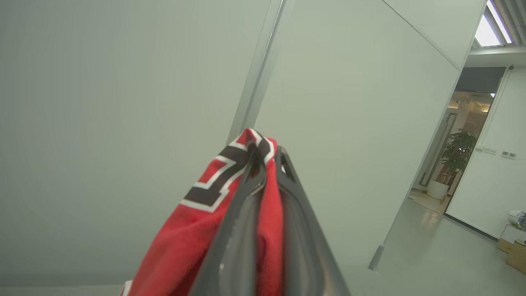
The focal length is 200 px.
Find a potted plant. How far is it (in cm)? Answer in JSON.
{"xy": [461, 144], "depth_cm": 343.2}
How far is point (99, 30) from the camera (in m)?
0.42
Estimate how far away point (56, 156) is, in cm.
45.4
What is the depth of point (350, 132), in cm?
79.9
